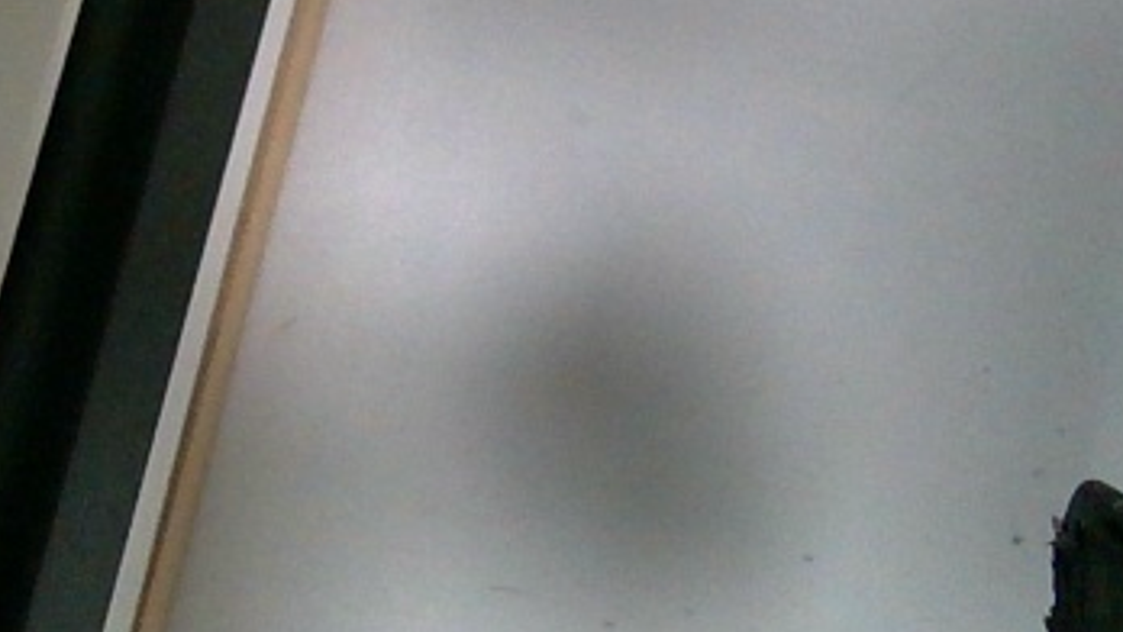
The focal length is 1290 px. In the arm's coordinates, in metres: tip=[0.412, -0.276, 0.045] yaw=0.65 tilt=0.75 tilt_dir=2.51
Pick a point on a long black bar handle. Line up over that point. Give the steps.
Long black bar handle: at (130, 246)
Spot straight below the gripper: (627, 457)
Gap right in the image ~ -0.015 m
Gap up in the image ~ 0.013 m
Image right, in the arm's axes = (cos(yaw), sin(yaw)) = (cos(0.65), sin(0.65)) = (0.796, 0.605)
Image up, in the arm's axes = (-sin(yaw), cos(yaw)) = (-0.605, 0.796)
Move = gap right * image right + gap up * image up = -0.015 * (0.796, 0.605) + 0.013 * (-0.605, 0.796) = (-0.020, 0.001) m
New position = tip + move = (0.412, -0.276) + (-0.020, 0.001) = (0.392, -0.275) m
Length of the move = sqrt((-0.020)**2 + 0.001**2) = 0.02002 m
Lined up to begin with (within 0.02 m)? 0.02002 >= 0.02, so no
